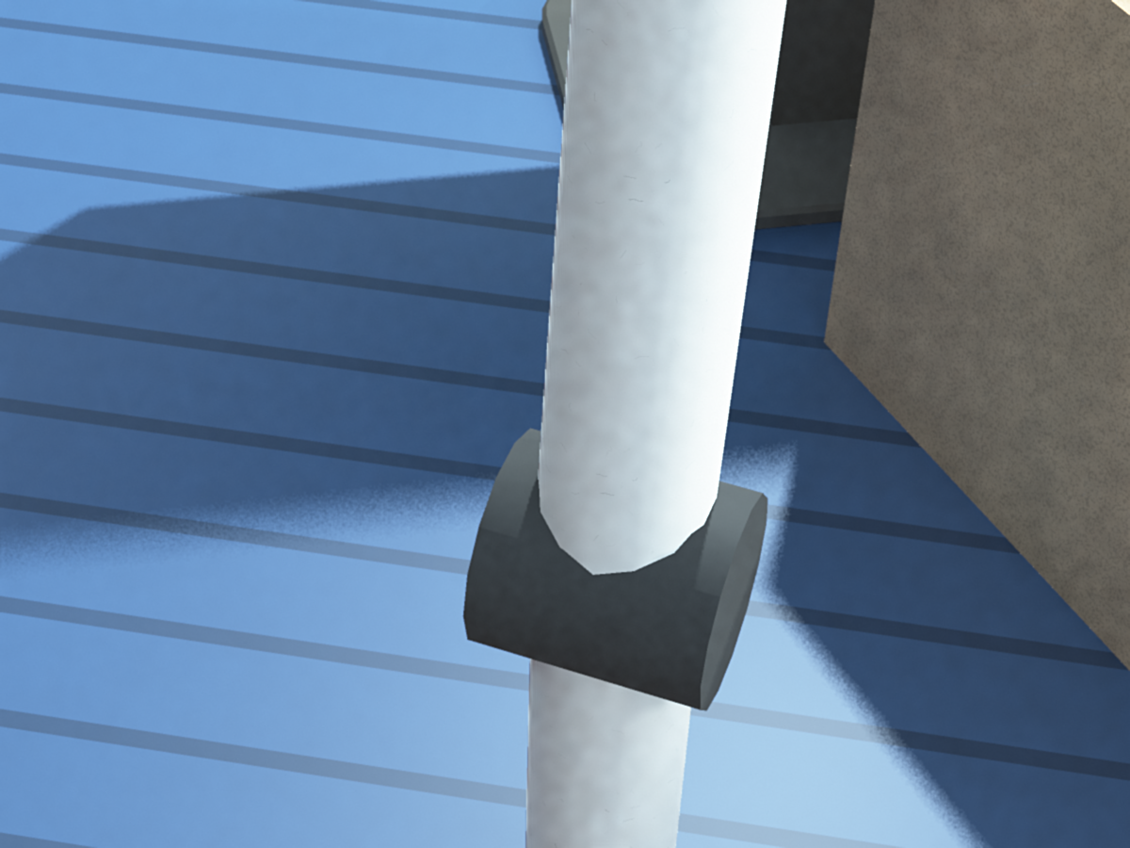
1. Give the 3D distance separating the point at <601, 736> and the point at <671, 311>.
13.1 centimeters
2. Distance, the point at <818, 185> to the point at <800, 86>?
4.5 centimeters
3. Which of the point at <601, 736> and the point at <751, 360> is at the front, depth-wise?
the point at <601, 736>
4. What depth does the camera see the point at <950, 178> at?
73.7 centimeters
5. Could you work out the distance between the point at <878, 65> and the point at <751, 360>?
13.8 centimeters
